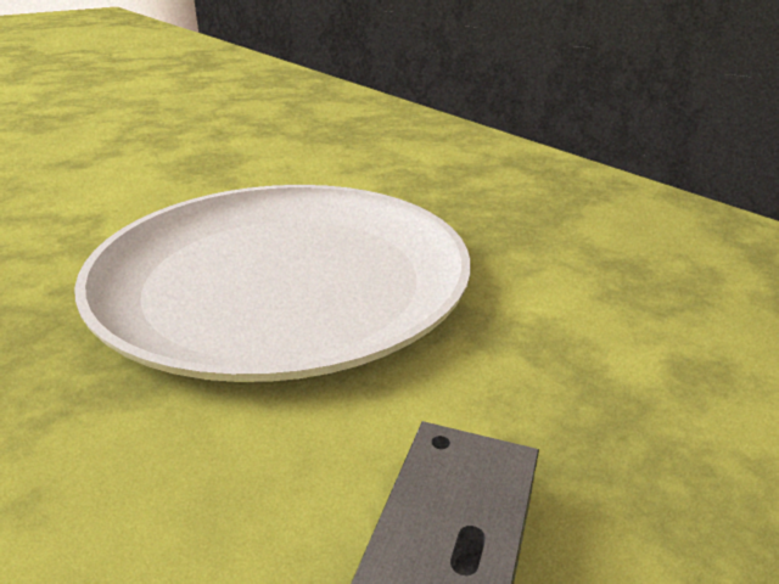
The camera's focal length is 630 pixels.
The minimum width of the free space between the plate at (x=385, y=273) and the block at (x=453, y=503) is 4.9 cm.
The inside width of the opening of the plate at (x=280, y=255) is 18.9 cm.
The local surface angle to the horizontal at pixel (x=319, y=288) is 0 deg.
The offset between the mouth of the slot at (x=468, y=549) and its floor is 1.2 cm.
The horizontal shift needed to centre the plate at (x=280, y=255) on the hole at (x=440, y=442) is 16.1 cm.
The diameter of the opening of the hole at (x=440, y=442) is 0.6 cm.
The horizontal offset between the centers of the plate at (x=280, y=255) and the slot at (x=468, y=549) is 19.9 cm.
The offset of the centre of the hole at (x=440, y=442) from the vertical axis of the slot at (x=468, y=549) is 4.1 cm.
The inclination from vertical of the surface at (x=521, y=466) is 90 deg.
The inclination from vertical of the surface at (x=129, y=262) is 68 deg.
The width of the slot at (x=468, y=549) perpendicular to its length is 0.8 cm.
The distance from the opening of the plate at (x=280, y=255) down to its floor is 1.4 cm.
